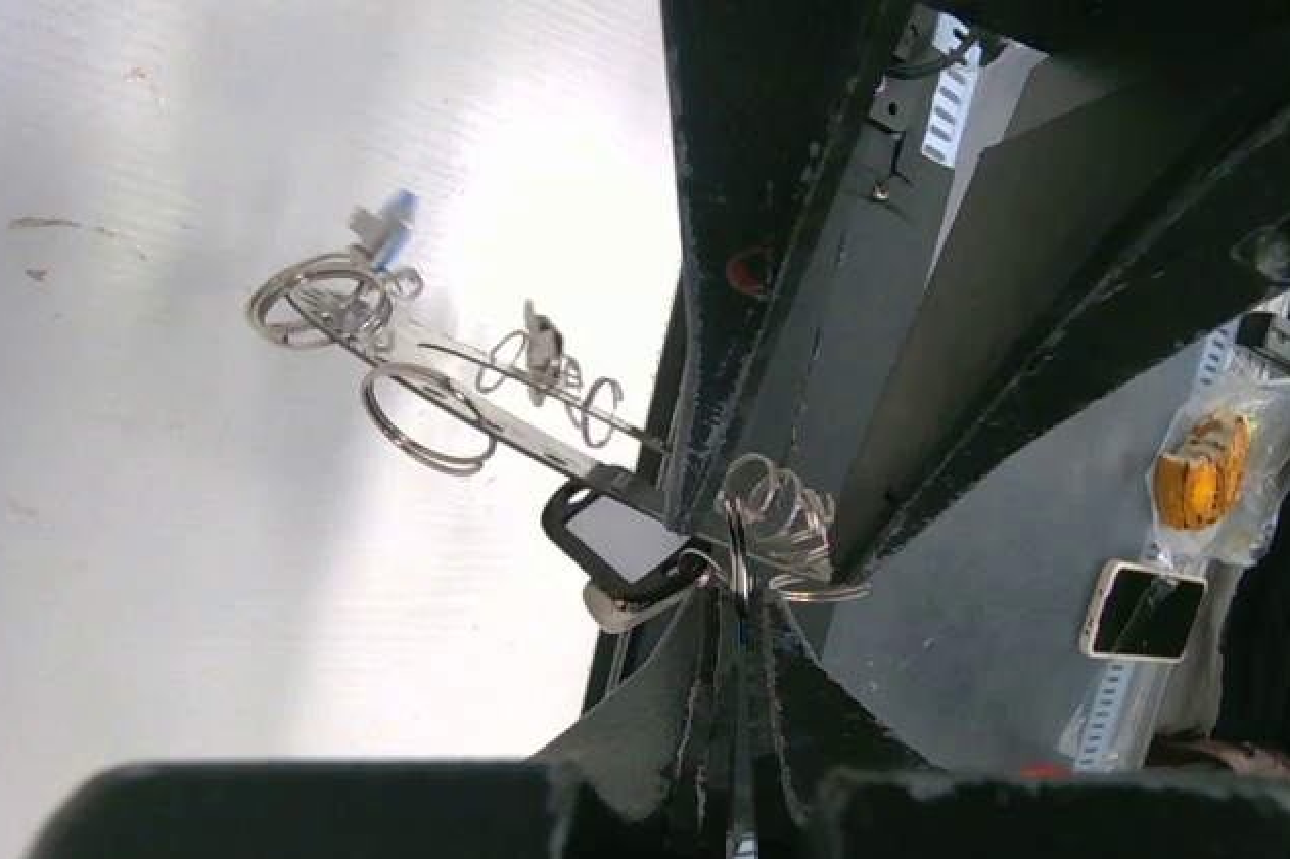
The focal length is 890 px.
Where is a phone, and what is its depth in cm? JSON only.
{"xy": [1141, 614], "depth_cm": 73.5}
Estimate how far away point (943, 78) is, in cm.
48.3
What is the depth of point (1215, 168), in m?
0.07
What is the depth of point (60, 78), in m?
0.27
